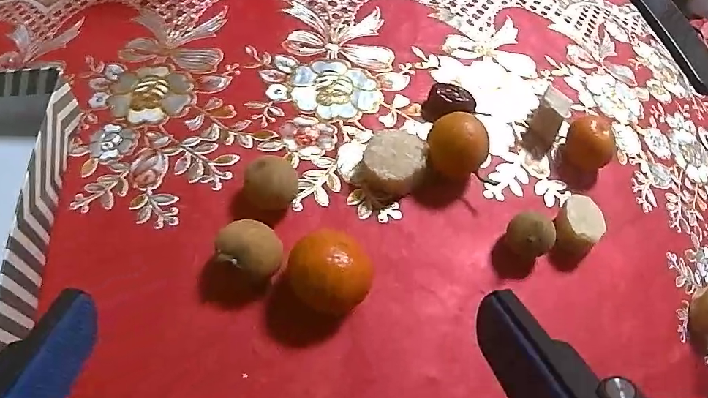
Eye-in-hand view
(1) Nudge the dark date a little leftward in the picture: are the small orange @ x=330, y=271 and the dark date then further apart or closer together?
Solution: Closer together.
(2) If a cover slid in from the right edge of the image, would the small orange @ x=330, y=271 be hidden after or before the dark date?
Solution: After.
